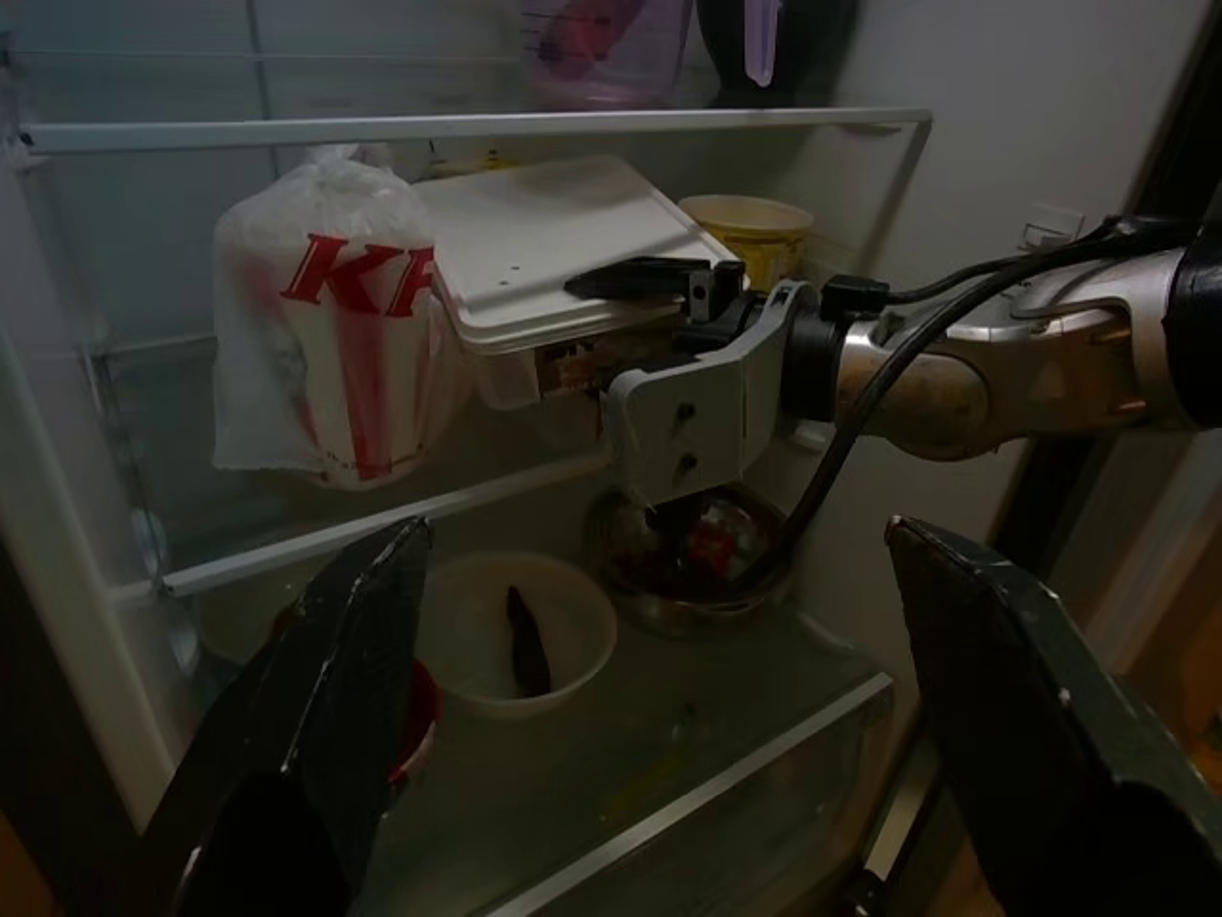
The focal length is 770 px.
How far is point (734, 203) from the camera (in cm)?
54.5
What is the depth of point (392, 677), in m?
0.090
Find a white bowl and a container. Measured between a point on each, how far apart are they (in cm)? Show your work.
White bowl: at (464, 640), depth ≈ 58.6 cm
Container: at (592, 52), depth ≈ 40.9 cm
Offset in the image plane ≈ 37.0 cm
Depth offset = 58.6 - 40.9 = 17.7 cm
Distance = √(offset in the image plane² + depth offset²) = √(37.0² + 17.7²) = 41.0 cm
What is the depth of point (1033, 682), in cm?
7.5
